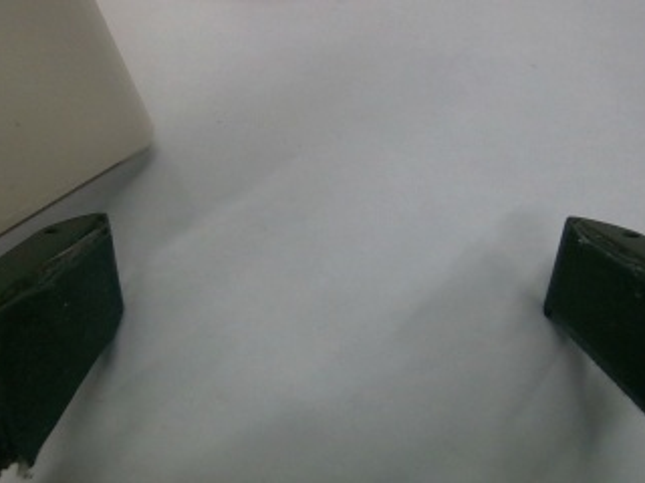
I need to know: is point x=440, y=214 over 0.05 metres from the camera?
yep
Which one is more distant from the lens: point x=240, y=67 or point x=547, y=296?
point x=240, y=67
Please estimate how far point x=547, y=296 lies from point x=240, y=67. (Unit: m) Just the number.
0.098
